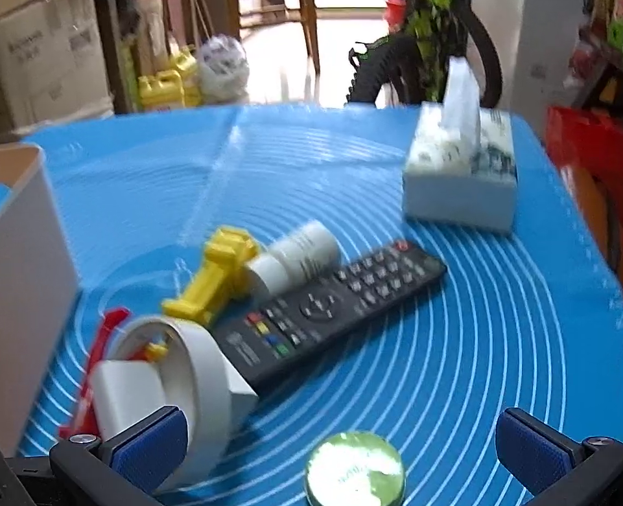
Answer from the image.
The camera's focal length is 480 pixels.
Of the surface at (388, 441) and the surface at (250, 275), nearest the camera position is the surface at (388, 441).
Relative to the camera, the surface at (340, 202) sits at a depth of 42 centimetres.
The estimated depth of the surface at (546, 468) from the camera is 10 centimetres.
The z-distance from the camera to the surface at (21, 224) is 26 centimetres.
Of the surface at (372, 396) and the surface at (461, 269), the one sitting further away is the surface at (461, 269).
